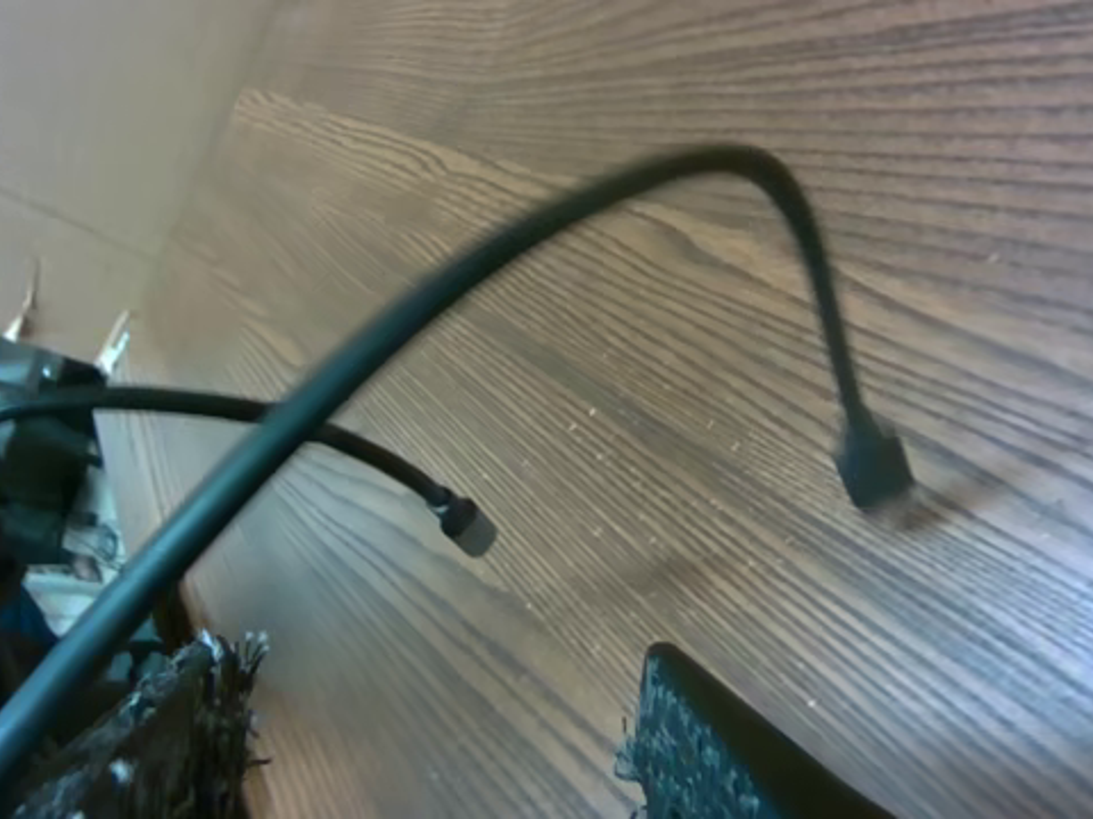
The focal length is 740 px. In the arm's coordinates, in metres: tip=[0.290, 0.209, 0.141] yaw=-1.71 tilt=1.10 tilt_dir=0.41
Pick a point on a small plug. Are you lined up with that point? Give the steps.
Small plug: at (875, 469)
Going straight down, the gripper lands at: (874, 716)
Error right in the picture: about 0.015 m
Error up in the picture: about 0.064 m
Picture right, in the arm's axes = (cos(yaw), sin(yaw)) = (cos(-1.71), sin(-1.71)) = (-0.139, -0.990)
Picture up, in the arm's axes = (-sin(yaw), cos(yaw)) = (0.990, -0.139)
Move = error right * picture right + error up * picture up = 0.015 * (-0.139, -0.990) + 0.064 * (0.990, -0.139) = (0.061, -0.024) m
Goal = tip + move = (0.290, 0.209) + (0.061, -0.024) = (0.351, 0.185) m
Length of the move = sqrt(0.061^2 + (-0.024)^2) = 0.066 m
Lined up (within 0.02 m)? 0.066 >= 0.02, so no
